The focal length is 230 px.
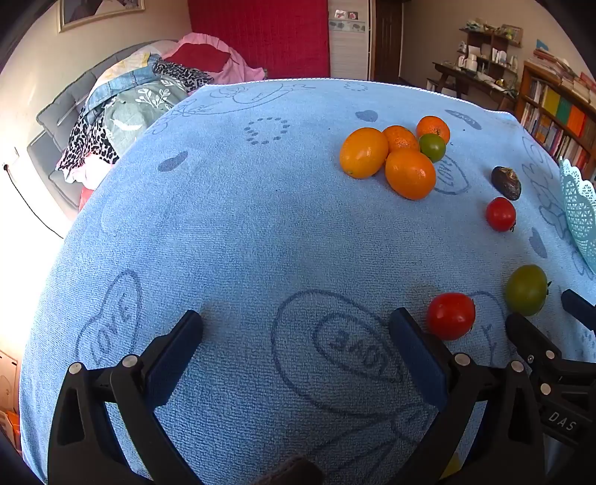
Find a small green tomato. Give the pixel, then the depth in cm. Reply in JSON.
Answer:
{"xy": [432, 146], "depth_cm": 17.6}

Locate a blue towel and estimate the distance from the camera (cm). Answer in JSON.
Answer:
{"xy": [242, 224], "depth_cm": 14.7}

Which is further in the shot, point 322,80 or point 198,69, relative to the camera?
point 198,69

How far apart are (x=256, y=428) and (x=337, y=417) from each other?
37mm

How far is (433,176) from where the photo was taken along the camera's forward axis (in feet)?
0.459

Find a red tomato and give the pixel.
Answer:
(500, 213)

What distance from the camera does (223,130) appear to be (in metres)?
0.233

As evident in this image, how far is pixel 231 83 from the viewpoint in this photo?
45.68 inches

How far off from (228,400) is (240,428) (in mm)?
15

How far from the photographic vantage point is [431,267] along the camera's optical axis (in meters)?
0.125

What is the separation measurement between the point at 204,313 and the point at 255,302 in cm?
2.9

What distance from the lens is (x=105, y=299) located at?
115mm

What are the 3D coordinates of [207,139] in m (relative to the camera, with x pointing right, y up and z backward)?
(-0.099, 0.118, -0.223)

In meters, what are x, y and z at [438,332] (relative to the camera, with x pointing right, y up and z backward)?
(0.071, -0.042, -0.092)

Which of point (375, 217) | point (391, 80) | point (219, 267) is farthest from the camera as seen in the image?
point (391, 80)

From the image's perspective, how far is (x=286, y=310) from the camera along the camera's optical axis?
114 mm

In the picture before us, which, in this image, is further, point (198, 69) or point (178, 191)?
point (198, 69)

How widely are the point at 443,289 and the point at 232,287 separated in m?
0.124

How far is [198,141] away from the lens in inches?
8.75

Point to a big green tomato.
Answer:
(526,290)

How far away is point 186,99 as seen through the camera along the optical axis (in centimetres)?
34.8

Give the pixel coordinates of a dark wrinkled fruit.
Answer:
(506, 183)

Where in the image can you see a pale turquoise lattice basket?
(579, 209)
